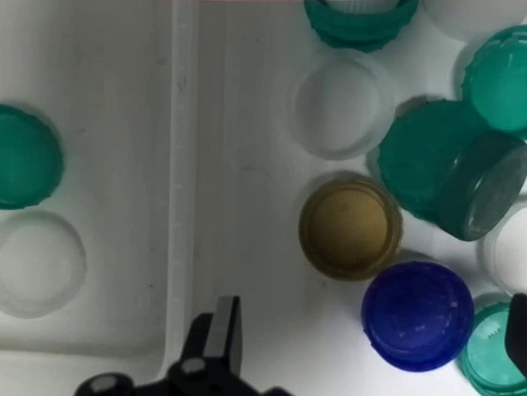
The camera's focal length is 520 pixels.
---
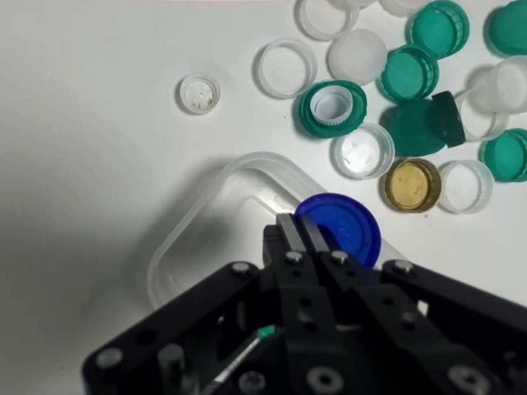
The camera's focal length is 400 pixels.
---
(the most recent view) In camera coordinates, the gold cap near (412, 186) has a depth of 28.9 centimetres.
